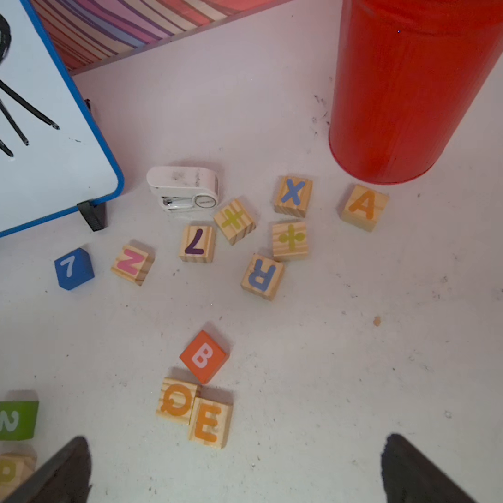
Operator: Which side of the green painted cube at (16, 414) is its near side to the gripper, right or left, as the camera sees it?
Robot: right
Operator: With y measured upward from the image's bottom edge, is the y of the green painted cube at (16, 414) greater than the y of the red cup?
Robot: no
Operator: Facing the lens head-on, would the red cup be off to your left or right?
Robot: left
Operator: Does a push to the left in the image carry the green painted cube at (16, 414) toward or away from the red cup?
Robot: away from
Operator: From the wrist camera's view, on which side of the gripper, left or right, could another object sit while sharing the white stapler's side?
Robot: left
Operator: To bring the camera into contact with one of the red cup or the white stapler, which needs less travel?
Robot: the red cup
